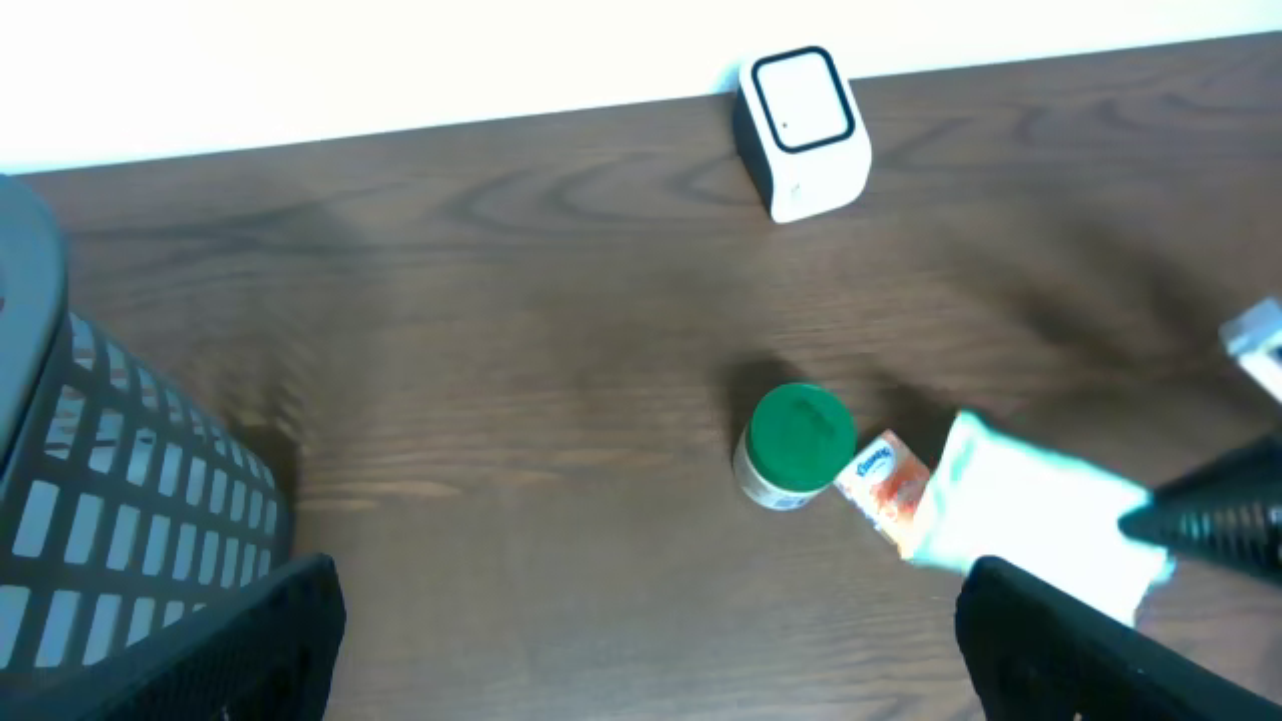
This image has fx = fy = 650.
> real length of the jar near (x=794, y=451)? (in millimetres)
Roughly 92 mm at its longest.
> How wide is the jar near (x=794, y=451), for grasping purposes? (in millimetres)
Somewhere near 63 mm.
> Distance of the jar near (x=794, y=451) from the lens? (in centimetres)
Estimated at 40.6 cm.
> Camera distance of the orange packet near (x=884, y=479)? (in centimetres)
Maybe 44.9 cm.
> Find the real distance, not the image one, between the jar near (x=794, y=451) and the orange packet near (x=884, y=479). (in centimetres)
Around 8.9 cm.
